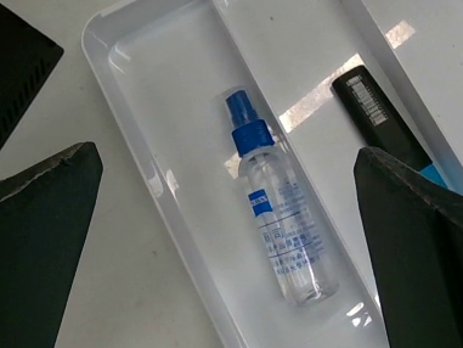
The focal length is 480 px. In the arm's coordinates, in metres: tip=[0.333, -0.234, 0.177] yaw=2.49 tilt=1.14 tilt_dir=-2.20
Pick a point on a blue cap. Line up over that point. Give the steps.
Blue cap: pixel (249, 129)
Where the gripper would land: (247, 190)
Gap right in the picture ≈ 0.002 m
Gap up in the picture ≈ 0.035 m
Picture right, in the arm's axes = (cos(yaw), sin(yaw)) = (cos(2.49), sin(2.49)) = (-0.795, 0.606)
Picture up, in the arm's axes = (-sin(yaw), cos(yaw)) = (-0.606, -0.795)
Move = gap right × picture right + gap up × picture up = 0.002 × (-0.795, 0.606) + 0.035 × (-0.606, -0.795) = (-0.023, -0.027) m
Target = tip + move = (0.333, -0.234) + (-0.023, -0.027) = (0.310, -0.261) m
Distance to move = √((-0.023)² + (-0.027)²) = 0.035 m
Lined up to begin with (within 0.02 m)? 0.035 ≥ 0.02, so no
